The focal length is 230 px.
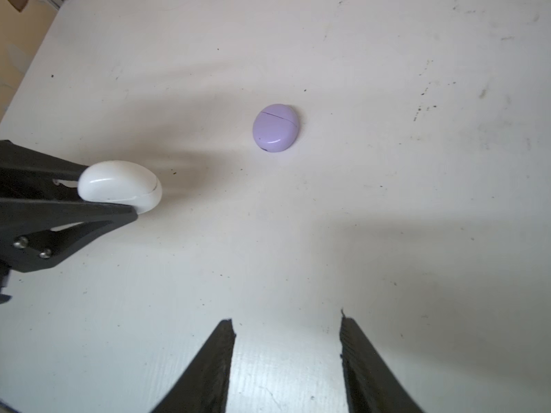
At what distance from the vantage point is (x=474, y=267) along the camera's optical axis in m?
0.164

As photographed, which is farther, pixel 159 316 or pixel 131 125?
pixel 131 125

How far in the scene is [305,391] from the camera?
17.9 centimetres

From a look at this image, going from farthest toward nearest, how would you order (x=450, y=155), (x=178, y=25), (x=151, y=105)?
1. (x=178, y=25)
2. (x=151, y=105)
3. (x=450, y=155)

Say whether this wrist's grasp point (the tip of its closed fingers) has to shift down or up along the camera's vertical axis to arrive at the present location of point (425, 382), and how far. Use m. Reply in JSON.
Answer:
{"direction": "down", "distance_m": 0.063}

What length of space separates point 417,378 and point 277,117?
23.5 cm

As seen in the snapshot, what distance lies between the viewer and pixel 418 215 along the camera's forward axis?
0.186 m

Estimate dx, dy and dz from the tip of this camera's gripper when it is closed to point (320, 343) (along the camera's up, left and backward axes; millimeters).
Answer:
(-53, -32, -88)

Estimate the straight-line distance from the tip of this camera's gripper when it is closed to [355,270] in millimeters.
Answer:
114

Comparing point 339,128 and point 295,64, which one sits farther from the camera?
point 295,64

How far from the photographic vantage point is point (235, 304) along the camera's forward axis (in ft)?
0.711

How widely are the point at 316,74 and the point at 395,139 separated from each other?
117mm

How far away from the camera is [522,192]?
167 mm

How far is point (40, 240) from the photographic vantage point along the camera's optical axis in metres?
0.178

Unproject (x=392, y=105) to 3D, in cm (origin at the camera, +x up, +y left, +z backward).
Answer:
(9.2, -11.5, -22.1)

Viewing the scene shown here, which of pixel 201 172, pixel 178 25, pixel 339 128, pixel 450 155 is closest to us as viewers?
pixel 450 155

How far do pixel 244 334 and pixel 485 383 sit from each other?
0.565ft

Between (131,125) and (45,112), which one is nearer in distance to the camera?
(131,125)

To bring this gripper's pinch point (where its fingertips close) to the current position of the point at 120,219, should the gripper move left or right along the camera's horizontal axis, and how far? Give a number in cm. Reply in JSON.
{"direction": "left", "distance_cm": 12.0}

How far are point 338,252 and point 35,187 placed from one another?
238 mm

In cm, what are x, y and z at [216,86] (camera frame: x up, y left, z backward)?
(15.1, 7.8, -31.1)

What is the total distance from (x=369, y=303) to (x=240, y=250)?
0.123 metres

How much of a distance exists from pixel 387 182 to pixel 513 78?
0.445 ft

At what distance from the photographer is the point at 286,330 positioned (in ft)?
0.641

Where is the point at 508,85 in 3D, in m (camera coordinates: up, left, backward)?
(0.097, -0.201, -0.190)

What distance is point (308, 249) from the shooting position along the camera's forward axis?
0.685 ft

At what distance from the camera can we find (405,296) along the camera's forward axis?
0.570 ft
